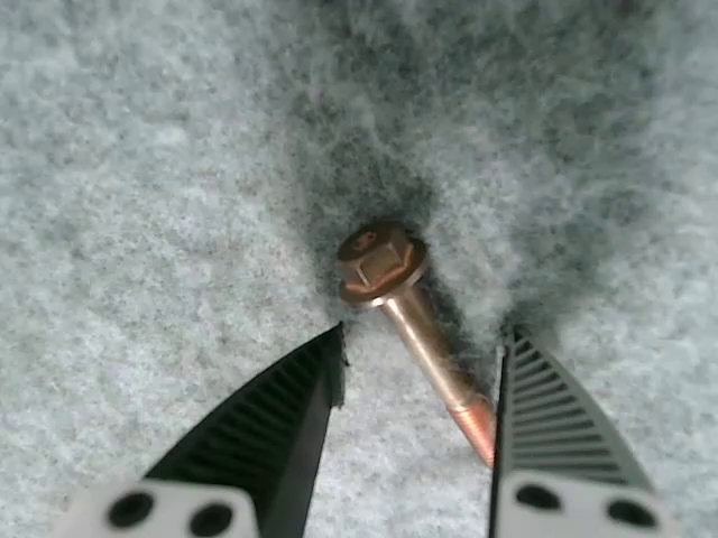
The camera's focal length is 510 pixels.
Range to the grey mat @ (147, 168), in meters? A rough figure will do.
Approx. 0.11 m

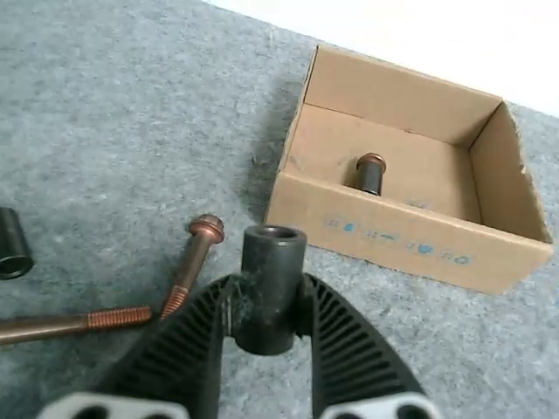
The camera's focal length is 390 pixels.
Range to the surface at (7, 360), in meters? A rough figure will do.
Approx. 0.16 m

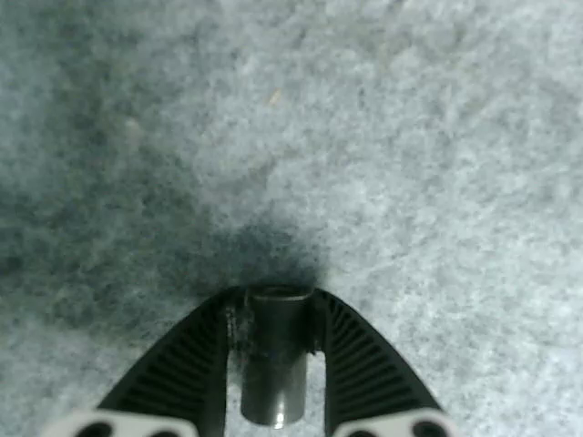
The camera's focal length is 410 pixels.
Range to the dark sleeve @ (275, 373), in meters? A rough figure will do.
Approx. 0.10 m

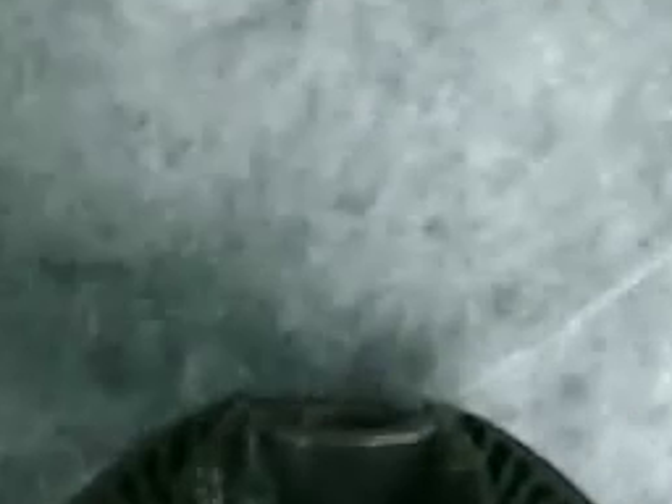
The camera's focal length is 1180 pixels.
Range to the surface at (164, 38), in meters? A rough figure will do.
Approx. 0.12 m

